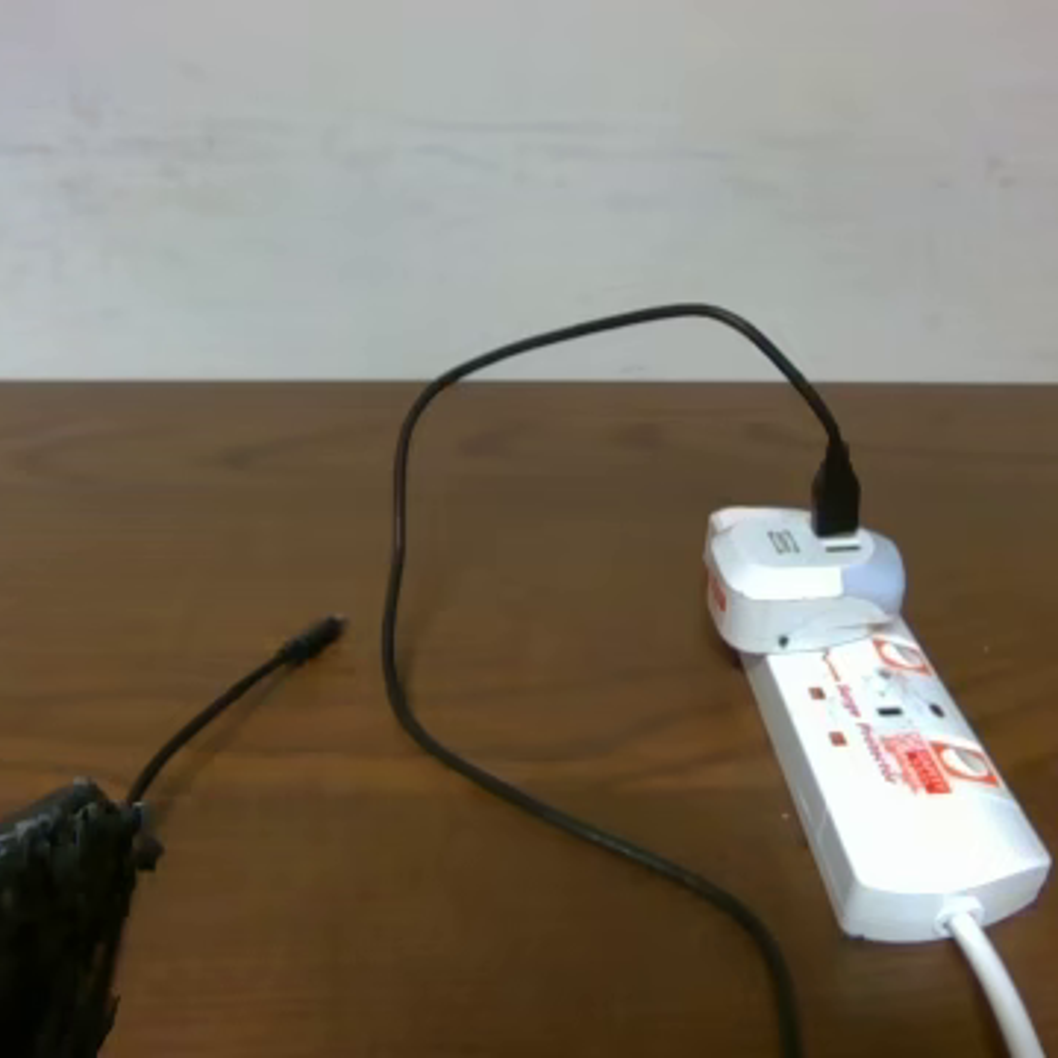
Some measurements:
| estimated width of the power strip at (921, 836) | 6.2 centimetres. |
